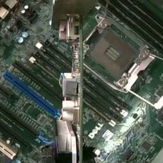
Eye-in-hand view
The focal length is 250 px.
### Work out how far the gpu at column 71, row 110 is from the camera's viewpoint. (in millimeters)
About 152 mm

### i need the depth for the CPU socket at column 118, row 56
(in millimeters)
About 363 mm

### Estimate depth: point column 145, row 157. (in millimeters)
About 372 mm

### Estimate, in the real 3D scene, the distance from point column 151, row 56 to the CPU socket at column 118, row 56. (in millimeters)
About 44 mm

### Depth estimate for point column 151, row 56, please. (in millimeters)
About 357 mm

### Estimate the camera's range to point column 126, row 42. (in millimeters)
About 365 mm

